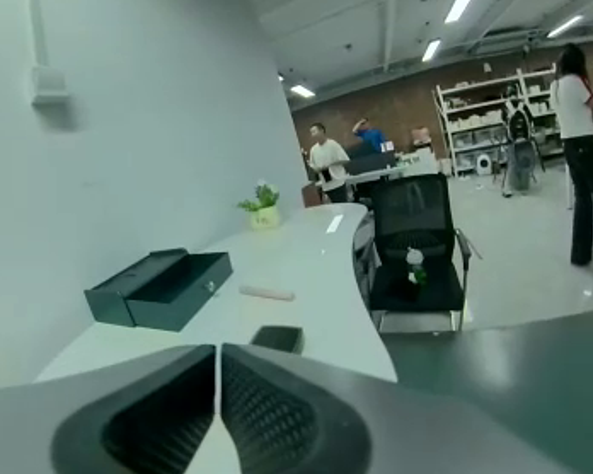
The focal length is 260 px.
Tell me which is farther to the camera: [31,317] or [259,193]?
[259,193]

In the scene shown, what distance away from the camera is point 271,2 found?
1.982 metres

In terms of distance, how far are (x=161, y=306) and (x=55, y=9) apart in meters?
0.866

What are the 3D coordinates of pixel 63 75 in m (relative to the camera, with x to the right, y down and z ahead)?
(-0.527, -0.391, 0.377)

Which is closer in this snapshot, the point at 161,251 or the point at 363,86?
the point at 161,251

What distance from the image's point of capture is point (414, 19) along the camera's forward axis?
2.907m

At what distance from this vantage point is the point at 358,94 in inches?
175.51

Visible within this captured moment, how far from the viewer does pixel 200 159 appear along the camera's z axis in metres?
0.921

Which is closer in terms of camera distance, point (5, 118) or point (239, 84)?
point (5, 118)

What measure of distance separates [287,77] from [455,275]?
3.907 metres

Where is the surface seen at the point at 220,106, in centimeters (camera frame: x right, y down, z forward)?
(-33.6, -62.5, 110.1)

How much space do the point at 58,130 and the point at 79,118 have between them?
0.072 meters

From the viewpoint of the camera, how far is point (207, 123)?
984 millimetres

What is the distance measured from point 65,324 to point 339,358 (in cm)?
55.8

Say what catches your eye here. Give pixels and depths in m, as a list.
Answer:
- box [159, 287]: 0.514 m
- compact [276, 338]: 0.335 m
- stick [264, 294]: 0.484 m

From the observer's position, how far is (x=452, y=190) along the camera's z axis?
431.7cm

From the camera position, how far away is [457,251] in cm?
167.3

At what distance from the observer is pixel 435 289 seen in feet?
4.657
